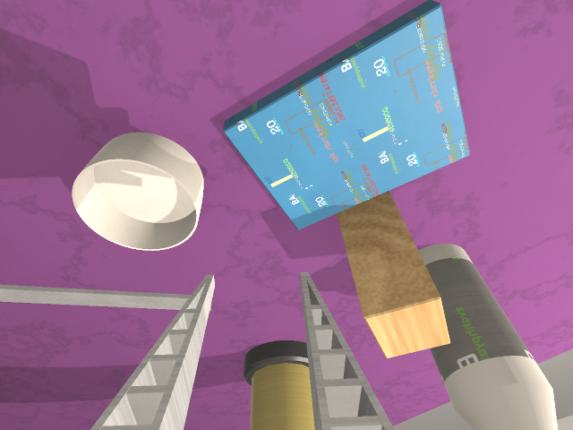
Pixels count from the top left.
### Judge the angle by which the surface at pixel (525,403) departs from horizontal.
around 64°

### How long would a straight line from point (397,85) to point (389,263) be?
around 9.1cm

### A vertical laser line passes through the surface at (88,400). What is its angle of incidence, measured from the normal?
around 0°

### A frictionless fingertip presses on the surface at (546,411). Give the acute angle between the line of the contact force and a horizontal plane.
around 26°

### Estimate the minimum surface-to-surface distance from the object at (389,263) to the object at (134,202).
around 8.8cm

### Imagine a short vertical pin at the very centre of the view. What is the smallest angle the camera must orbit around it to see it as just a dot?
around 41°

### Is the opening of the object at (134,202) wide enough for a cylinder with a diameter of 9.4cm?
no

